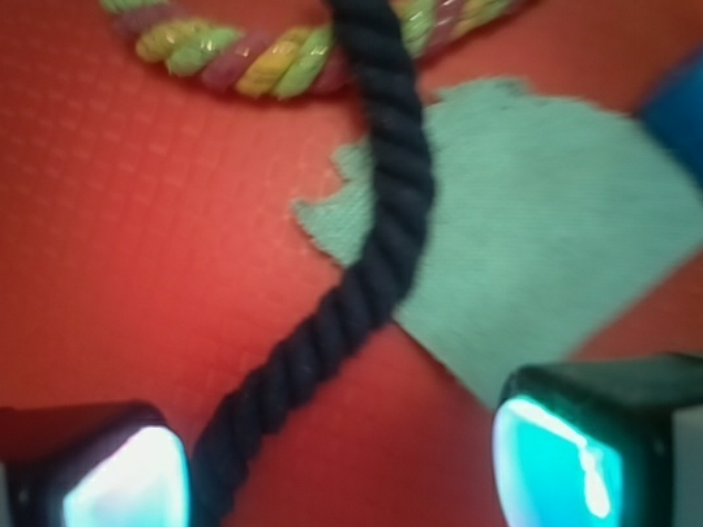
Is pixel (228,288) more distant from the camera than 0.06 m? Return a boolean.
True

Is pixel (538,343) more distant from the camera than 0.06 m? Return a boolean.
True

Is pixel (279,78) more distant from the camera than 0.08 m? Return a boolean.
True

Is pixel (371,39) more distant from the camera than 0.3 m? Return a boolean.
False

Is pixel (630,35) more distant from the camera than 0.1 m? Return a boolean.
True

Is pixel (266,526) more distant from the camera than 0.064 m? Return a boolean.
True

